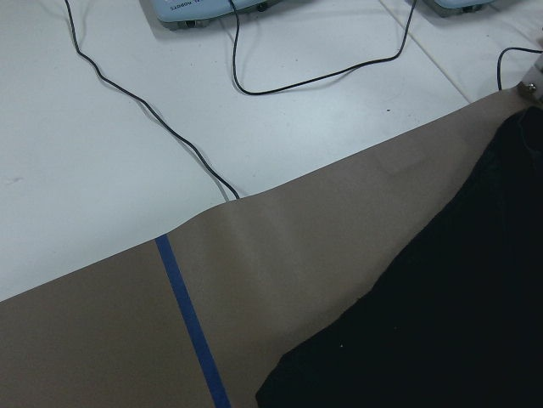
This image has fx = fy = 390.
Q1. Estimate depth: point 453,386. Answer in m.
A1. ~0.268 metres

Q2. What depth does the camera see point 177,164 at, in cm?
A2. ~48.4 centimetres

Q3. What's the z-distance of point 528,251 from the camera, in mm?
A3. ~305 millimetres

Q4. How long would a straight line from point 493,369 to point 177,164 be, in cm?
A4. ~38.0 centimetres

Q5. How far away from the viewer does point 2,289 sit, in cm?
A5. ~41.7 centimetres

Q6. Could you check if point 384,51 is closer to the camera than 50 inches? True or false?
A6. true

